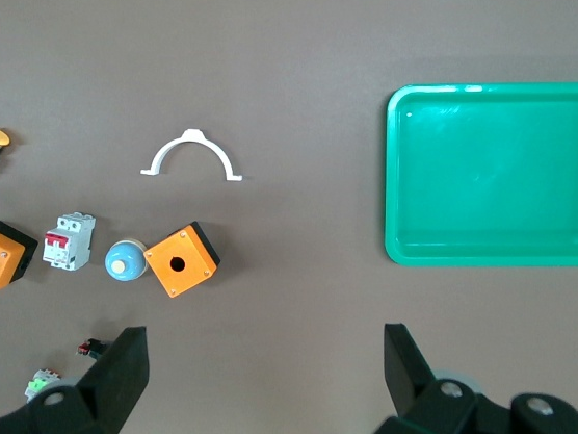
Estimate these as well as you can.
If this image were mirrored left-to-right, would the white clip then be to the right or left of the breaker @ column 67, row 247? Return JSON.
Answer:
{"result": "left"}
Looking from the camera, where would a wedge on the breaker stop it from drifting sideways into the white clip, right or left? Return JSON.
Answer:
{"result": "right"}
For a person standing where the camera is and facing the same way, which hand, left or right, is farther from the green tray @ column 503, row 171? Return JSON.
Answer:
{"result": "left"}
